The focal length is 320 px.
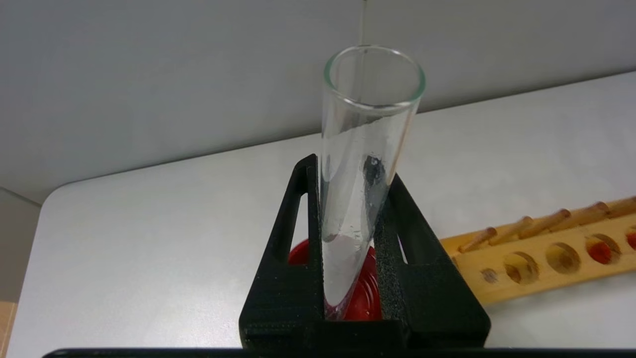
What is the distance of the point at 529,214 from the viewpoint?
1.062 feet

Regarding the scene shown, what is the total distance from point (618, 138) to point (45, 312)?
2.074 ft

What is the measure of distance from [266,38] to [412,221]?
231 millimetres

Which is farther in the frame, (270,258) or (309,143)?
(309,143)

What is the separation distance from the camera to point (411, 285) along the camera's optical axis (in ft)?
0.241

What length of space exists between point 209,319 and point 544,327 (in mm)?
299

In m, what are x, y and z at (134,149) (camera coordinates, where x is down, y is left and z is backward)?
(-0.030, 0.201, -0.356)

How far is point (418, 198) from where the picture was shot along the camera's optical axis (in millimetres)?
341

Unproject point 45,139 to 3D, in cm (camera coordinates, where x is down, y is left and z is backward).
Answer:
(-3.6, 26.7, -31.6)

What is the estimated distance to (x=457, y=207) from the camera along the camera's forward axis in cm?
33.3

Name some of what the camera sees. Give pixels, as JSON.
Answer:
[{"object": "emptied tube", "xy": [365, 163]}]

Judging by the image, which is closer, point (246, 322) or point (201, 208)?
point (246, 322)

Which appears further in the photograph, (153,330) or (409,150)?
(409,150)

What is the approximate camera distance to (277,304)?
0.232 feet

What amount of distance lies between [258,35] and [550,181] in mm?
331

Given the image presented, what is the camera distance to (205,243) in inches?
13.19

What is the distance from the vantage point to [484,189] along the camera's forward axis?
1.118 feet

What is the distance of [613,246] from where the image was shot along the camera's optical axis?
0.735 feet
